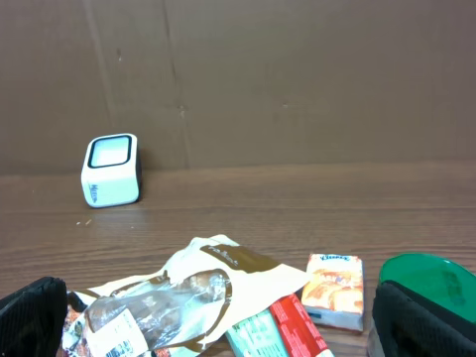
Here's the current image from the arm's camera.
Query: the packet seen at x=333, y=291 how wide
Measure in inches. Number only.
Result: 2.0
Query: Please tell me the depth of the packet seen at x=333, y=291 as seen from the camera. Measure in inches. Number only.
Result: 11.5
